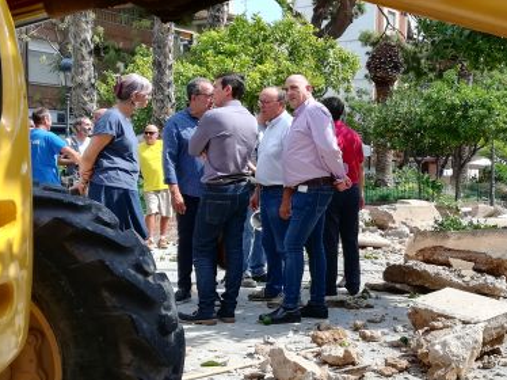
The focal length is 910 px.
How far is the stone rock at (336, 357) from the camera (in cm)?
555.5
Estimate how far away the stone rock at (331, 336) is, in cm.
628.9
